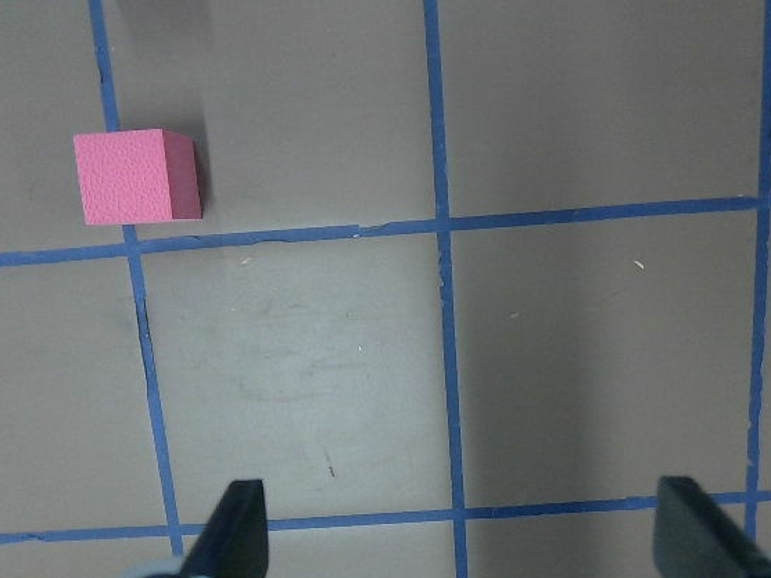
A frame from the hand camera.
Looking at the image, how far left or right of the fingertips is the pinkish-red block?
Left: 20.3 centimeters
Report the distance the pinkish-red block lies ahead of the fingertips along the gripper's heading.
29.1 centimeters
